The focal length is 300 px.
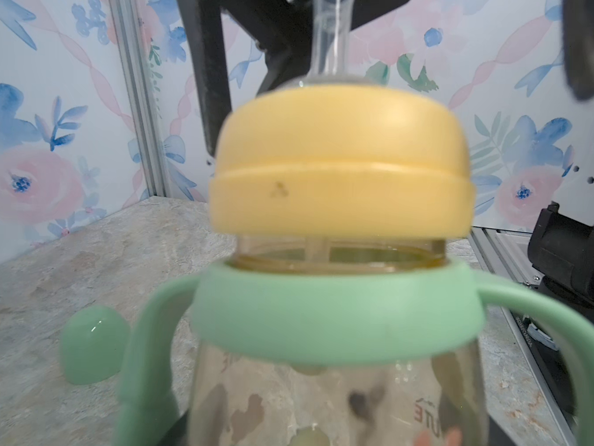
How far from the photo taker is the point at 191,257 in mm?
491

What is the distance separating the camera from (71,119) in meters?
0.602

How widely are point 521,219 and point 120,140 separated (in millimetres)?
856

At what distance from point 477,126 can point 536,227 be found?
27.9 cm

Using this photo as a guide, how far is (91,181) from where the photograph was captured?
2.125 feet

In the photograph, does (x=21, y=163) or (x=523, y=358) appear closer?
(x=523, y=358)

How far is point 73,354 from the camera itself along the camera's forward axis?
0.973ft

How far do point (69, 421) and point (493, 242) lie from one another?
61.5cm

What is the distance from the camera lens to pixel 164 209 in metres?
0.661

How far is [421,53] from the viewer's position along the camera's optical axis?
48.1cm

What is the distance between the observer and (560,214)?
265 millimetres

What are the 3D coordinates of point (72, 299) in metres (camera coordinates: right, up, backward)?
(-0.277, -0.089, -0.411)

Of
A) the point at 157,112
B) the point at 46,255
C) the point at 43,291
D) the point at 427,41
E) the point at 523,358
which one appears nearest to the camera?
the point at 523,358

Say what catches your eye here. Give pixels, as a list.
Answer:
- soft nipple [331, 26]

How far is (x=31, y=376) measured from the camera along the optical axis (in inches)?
12.31

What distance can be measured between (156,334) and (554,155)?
66.3 centimetres

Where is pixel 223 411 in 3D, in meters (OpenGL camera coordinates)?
(-0.012, -0.028, -0.050)

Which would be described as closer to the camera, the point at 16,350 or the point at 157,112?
the point at 16,350
